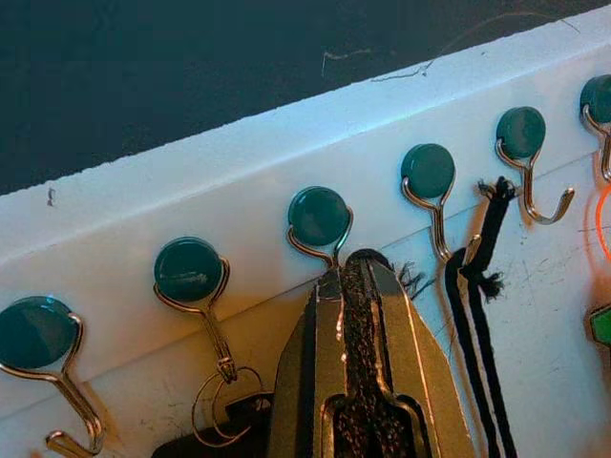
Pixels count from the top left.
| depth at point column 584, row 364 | 16.7 centimetres. |
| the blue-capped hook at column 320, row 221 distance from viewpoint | 11.6 centimetres. |
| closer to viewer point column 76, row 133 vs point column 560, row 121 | Point column 76, row 133. |
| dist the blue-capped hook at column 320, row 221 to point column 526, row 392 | 11.8 centimetres. |
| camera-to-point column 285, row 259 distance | 11.7 centimetres. |
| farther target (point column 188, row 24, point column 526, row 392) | Point column 526, row 392. |
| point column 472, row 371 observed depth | 14.8 centimetres. |
